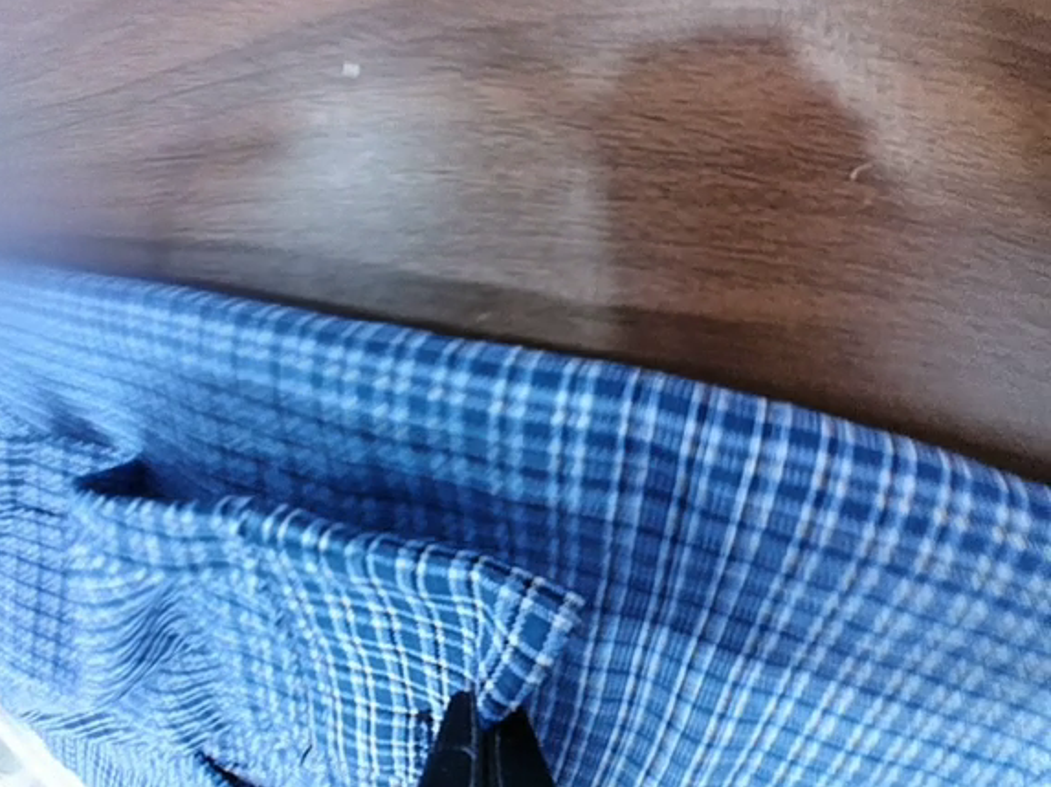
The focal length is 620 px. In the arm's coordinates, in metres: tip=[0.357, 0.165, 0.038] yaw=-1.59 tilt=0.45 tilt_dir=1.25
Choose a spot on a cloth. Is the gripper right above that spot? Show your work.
Cloth: pixel (519, 633)
Going straight down, the gripper lands at: (532, 644)
Error right in the picture ≈ 0.002 m
Error up in the picture ≈ 0.012 m
Picture right, in the arm's axes = (cos(yaw), sin(yaw)) = (cos(-1.59), sin(-1.59)) = (-0.019, -1.000)
Picture up, in the arm's axes = (-sin(yaw), cos(yaw)) = (1.000, -0.019)
Move = error right * picture right + error up * picture up = 0.002 * (-0.019, -1.000) + 0.012 * (1.000, -0.019) = (0.012, -0.002) m
Target = tip + move = (0.357, 0.165) + (0.012, -0.002) = (0.369, 0.163) m
Distance to move = sqrt(0.012^2 + (-0.002)^2) = 0.012 m
Lined up (within 0.02 m)? 0.012 < 0.02, so yes
